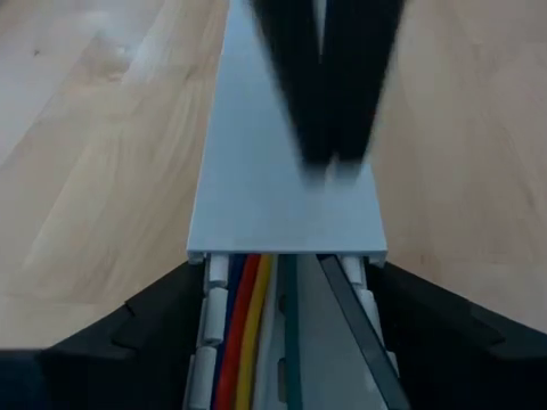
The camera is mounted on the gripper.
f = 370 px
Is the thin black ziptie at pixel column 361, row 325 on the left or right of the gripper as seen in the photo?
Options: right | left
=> right
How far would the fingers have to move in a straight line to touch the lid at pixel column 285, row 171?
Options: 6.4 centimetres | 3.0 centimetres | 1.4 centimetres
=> 3.0 centimetres
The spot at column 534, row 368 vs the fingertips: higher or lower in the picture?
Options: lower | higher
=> lower
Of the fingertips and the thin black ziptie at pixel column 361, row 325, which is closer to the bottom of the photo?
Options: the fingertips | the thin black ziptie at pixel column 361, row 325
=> the thin black ziptie at pixel column 361, row 325
